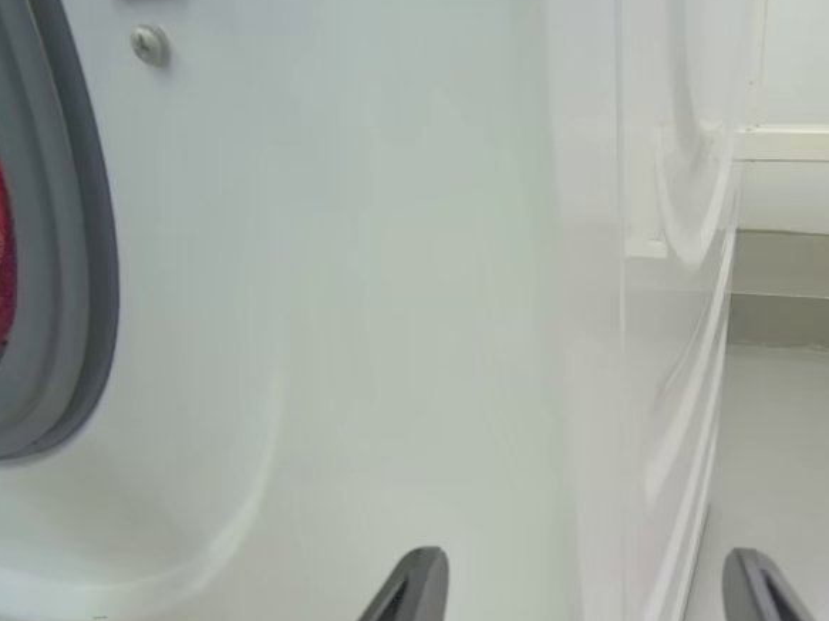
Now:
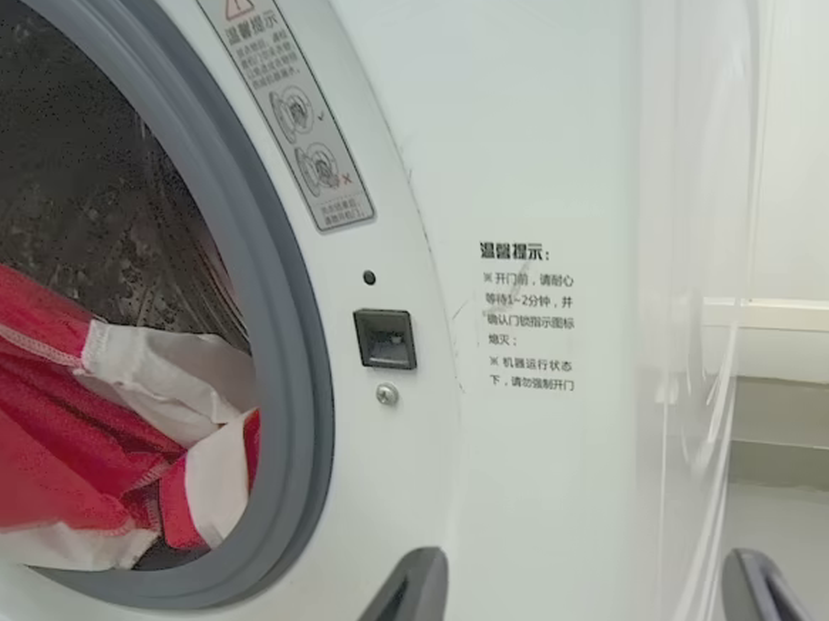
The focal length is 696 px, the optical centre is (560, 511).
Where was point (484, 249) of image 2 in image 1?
out of view
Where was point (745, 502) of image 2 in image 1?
[745, 363]
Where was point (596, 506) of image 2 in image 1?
[492, 202]
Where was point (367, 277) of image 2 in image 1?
out of view
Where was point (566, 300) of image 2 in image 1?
out of view
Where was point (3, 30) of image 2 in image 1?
out of view
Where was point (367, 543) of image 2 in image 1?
[186, 334]
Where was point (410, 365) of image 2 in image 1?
out of view
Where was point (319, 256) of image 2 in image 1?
out of view
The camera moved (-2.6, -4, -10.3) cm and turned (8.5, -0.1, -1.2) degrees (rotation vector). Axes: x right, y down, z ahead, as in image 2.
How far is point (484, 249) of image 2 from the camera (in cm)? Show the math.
Match in image 1: out of view, so can't triangulate
Depth by eye ≈ 21.8 cm
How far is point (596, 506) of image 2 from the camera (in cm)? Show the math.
Match in image 1: (492, 202)
Lens distortion: small
With the camera's turn undone = (492, 202) rotated by (-8.5, 0.1, 1.2) degrees = (502, 318)
Disparity in y = 318 - 506 = -188 px
Pixels from centre = 318 - 511 = -193 px
Depth = (focal length * move down - pixels from centre * move ahead) / disparity = (696 * (-4) - (-193) * (-10.3)) / (-188) = (-2784 - 1987.9) / (-188) = -4771.9 / (-188) = 25.4 cm
